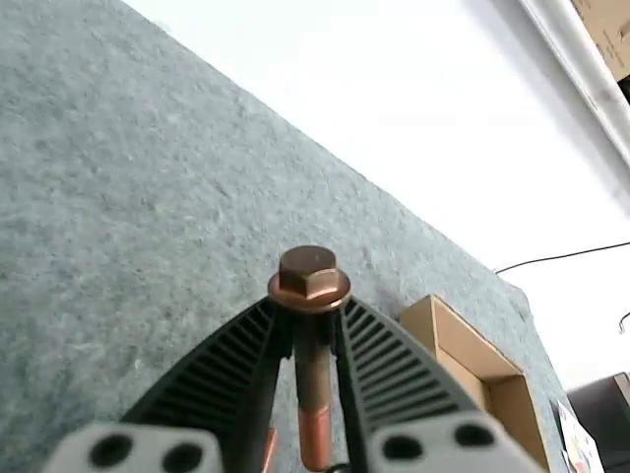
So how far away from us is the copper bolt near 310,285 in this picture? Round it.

I'd estimate 11 centimeters.

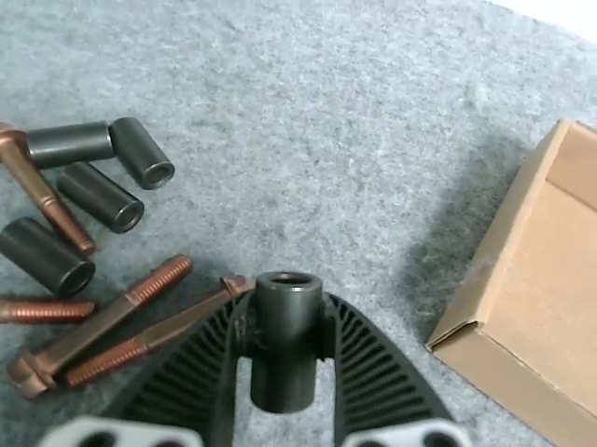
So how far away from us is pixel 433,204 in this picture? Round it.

I'd estimate 23 centimeters.

